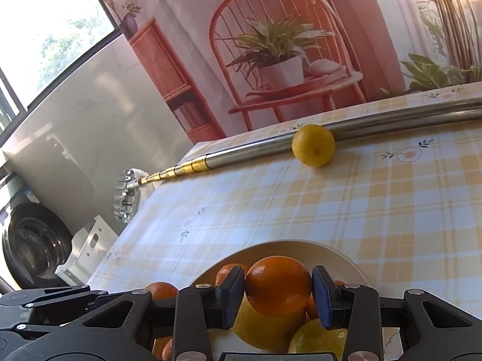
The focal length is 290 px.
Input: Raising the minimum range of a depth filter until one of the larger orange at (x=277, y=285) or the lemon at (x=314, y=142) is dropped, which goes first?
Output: the larger orange
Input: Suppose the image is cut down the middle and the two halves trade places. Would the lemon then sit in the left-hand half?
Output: yes
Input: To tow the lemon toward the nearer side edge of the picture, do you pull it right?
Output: yes
